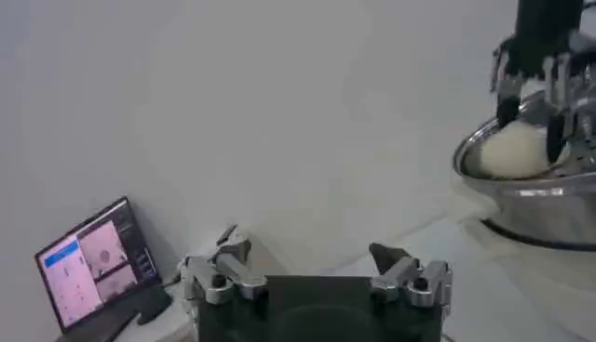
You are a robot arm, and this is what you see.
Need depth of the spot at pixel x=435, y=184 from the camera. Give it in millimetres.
709 mm

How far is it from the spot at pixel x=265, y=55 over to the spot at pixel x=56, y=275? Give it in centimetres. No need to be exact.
86 cm

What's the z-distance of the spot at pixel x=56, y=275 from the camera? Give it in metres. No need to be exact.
0.88 m

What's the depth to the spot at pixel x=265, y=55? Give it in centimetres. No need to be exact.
71 cm

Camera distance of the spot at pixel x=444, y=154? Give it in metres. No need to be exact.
0.69 m

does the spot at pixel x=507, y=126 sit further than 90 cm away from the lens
nope

